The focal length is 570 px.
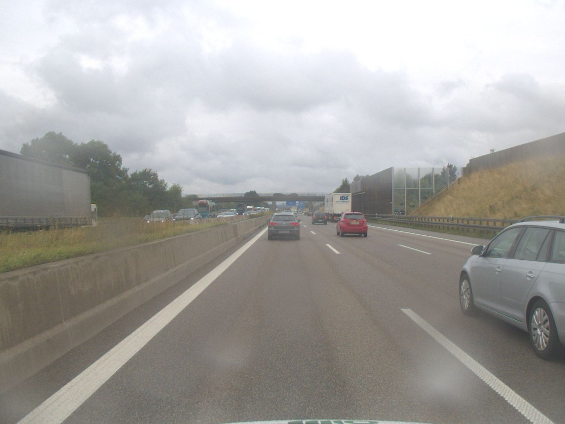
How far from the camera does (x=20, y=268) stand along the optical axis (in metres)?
5.86

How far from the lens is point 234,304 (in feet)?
31.1

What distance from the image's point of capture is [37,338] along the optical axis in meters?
5.54

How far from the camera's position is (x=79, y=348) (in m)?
6.43

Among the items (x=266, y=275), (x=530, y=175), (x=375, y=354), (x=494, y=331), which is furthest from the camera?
(x=530, y=175)

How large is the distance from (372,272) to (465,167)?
67.8 m

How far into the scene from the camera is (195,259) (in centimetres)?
1469

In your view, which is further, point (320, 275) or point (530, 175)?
point (530, 175)

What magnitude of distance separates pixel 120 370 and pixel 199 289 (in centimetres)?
556

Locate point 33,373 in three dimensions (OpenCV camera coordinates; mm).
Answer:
(-2290, 1413, 5336)

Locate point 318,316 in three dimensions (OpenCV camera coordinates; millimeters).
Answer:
(531, 1460, 8325)

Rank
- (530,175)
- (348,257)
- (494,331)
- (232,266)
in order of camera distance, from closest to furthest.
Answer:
(494,331)
(232,266)
(348,257)
(530,175)

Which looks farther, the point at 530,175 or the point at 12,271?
the point at 530,175

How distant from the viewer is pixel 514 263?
22.9 feet

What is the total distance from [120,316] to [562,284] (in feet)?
18.5

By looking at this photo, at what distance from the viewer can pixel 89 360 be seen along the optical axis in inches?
232

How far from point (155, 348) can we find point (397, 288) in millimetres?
6377

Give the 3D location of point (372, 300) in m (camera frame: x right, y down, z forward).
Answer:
(1.56, 1.46, 9.88)

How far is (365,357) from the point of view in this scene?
19.9 feet

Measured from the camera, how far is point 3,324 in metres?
4.94

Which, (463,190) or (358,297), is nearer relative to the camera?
(358,297)

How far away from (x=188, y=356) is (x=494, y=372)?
3115mm

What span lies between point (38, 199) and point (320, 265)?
16328 millimetres
